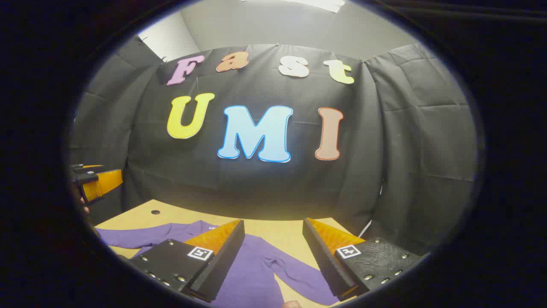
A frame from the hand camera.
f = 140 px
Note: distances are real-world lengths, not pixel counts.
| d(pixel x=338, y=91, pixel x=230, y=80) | 67 centimeters |
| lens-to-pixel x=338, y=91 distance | 70 centimeters |
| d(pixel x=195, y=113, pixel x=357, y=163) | 98 centimeters |
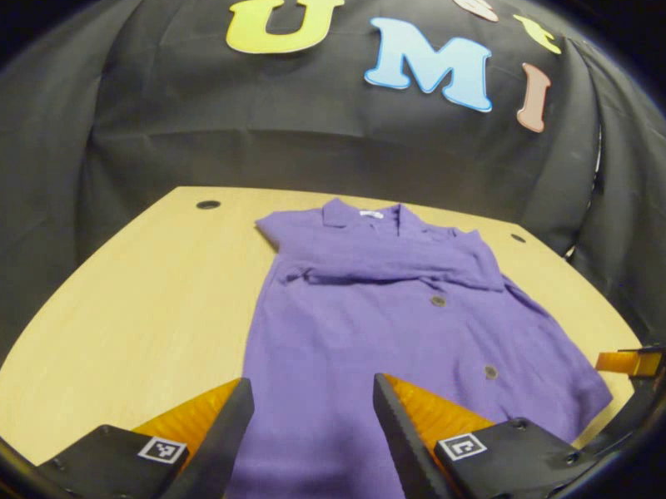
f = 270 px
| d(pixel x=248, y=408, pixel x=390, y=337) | 20 centimeters |
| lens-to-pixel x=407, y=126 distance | 68 centimeters |
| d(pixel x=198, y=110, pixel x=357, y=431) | 93 centimeters |
